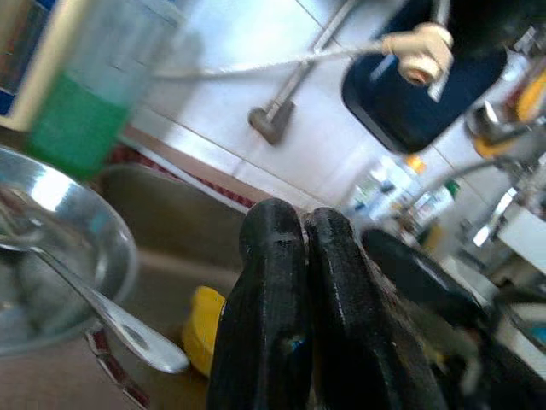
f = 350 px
How far back from the lens is the metal spoon located at (102,313)? Answer: 18.3cm
What is the Euclidean distance between the spot at pixel (291,166) and the spot at pixel (99,348)? Answer: 48.6cm
What distance is the spot at pixel (98,366) from the camera at? Answer: 19.1cm
Give the depth of the spot at pixel (345,31) relative to the camera. Answer: 51.6cm
What's the camera's distance to the spot at pixel (258,273)? Answer: 6.6cm
Depth to the spot at pixel (47,184), please. Answer: 24.0cm
Judging by depth only, is the spot at pixel (291,166) nearer to the viewer than the spot at pixel (99,348)? (yes/no) Answer: no
Tell me the distance from the viewpoint to the spot at pixel (343,196). Answer: 74.5cm
